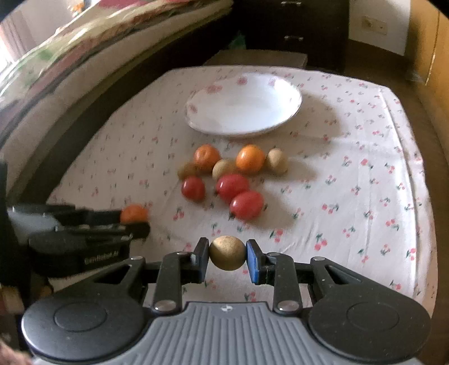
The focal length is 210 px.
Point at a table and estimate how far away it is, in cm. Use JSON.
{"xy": [350, 174], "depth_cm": 22.8}
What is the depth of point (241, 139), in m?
0.290
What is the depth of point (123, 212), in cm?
22.7
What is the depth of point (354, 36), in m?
0.853
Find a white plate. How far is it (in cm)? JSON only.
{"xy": [291, 109], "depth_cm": 27.6}
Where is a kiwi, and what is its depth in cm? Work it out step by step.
Position in the image: (227, 252)
Edges: (227, 235), (227, 271)
Span in pixels = 271 − 235 = 36 px
Actual span ≈ 2.3 cm
Depth = focal length × actual span / span in pixels = 210 × 2.3 / 36 = 13.4 cm
